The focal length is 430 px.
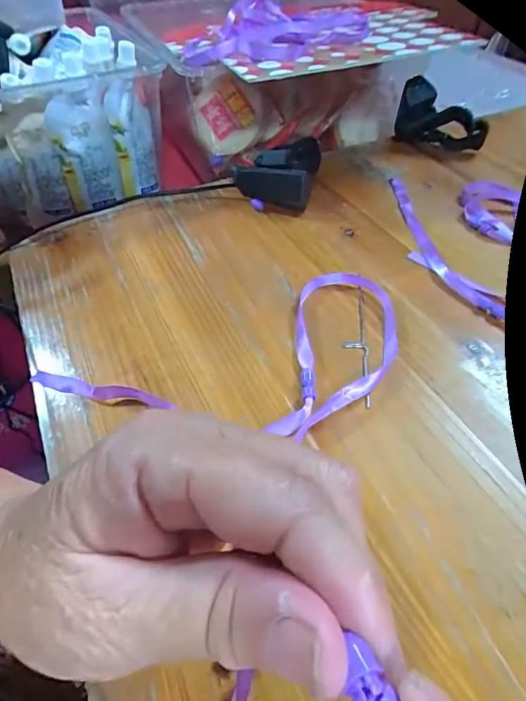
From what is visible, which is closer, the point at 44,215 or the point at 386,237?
the point at 386,237

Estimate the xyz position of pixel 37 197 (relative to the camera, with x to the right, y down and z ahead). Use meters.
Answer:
(-0.233, -0.158, 0.448)

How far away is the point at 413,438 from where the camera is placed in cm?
25.0

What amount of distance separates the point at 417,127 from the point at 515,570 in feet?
1.524

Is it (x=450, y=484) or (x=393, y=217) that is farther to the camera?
(x=393, y=217)

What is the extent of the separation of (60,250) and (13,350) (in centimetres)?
15.2

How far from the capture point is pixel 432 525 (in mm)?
219

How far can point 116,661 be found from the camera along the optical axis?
9.6cm

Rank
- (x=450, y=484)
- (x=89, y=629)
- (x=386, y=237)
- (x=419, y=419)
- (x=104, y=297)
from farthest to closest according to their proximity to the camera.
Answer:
(x=386, y=237) > (x=104, y=297) > (x=419, y=419) > (x=450, y=484) > (x=89, y=629)

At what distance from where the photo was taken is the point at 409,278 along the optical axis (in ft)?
1.126

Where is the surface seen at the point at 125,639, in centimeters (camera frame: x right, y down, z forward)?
(-3.0, 6.3, 9.5)

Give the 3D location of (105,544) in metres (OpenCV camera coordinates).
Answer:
(-0.037, 0.046, 0.103)

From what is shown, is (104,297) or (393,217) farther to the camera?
(393,217)

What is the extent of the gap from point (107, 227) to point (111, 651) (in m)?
0.369

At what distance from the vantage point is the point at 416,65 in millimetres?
511

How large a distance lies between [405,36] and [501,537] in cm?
47.1

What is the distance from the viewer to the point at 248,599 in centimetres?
9.4

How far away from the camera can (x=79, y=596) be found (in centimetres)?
9.8

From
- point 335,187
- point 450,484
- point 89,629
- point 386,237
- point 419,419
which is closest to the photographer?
point 89,629

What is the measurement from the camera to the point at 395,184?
435 mm

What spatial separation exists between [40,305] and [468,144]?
475 millimetres

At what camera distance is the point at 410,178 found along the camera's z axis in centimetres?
46.4

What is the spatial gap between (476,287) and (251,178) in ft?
0.734
